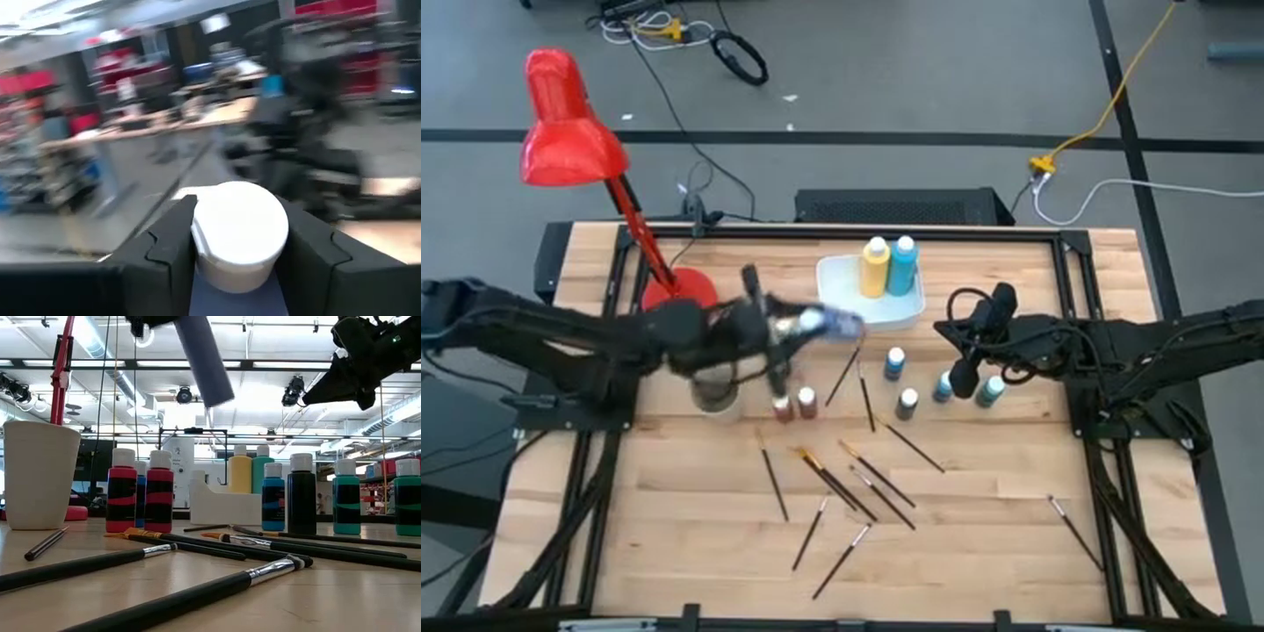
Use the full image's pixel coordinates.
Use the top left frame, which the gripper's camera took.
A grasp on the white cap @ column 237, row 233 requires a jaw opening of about 0.027 m.
